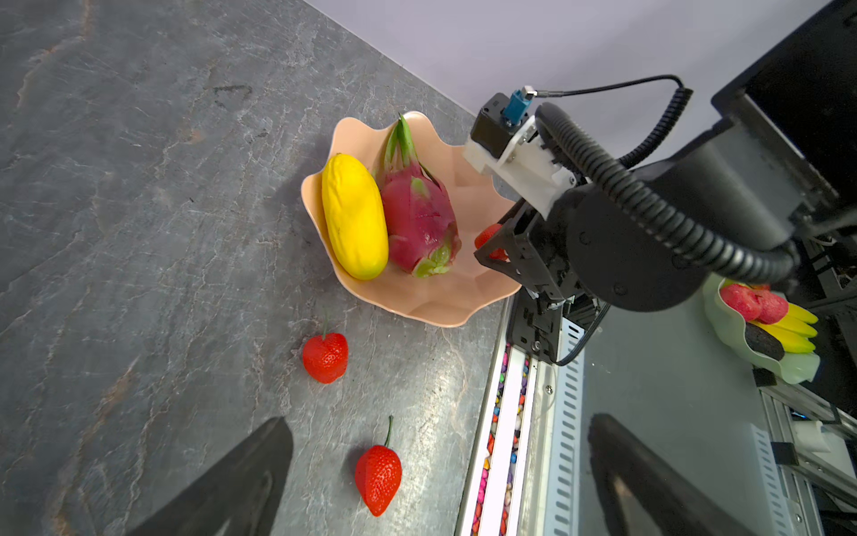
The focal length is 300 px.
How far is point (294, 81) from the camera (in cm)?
40.5
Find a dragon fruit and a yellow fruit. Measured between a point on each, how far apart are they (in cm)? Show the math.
Dragon fruit: pixel (415, 198), depth ≈ 28.8 cm
Yellow fruit: pixel (349, 188), depth ≈ 26.0 cm
Offset across the image ≈ 5.5 cm
Depth offset = 28.8 − 26.0 = 2.8 cm
Straight-line distance = √(offset across the image² + depth offset²) = √(5.5² + 2.8²) = 6.2 cm
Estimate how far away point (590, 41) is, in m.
0.453
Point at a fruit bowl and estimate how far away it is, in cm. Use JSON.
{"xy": [442, 300], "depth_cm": 32.1}
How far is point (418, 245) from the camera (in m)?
0.286
